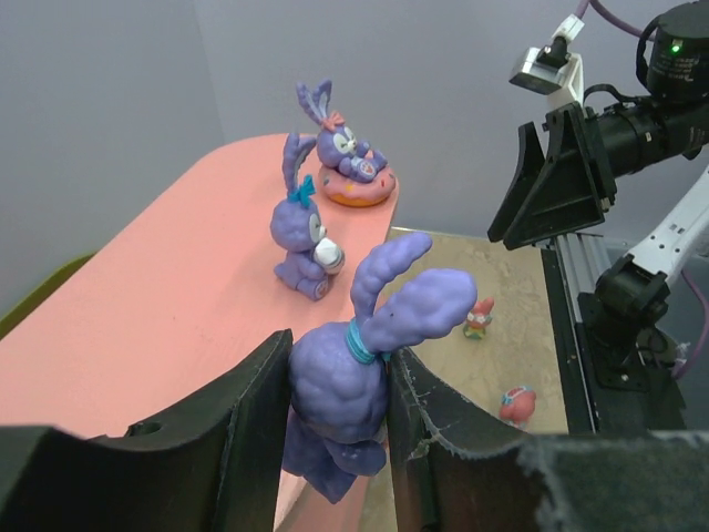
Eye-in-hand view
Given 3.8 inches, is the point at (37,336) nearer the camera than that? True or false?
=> False.
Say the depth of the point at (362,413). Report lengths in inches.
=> 4.7
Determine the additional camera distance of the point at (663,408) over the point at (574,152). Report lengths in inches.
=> 9.3
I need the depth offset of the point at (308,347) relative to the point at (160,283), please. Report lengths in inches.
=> -5.4
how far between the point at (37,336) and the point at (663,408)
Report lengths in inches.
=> 27.9
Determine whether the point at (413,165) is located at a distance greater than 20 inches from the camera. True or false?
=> True.
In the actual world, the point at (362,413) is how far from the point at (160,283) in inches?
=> 7.6
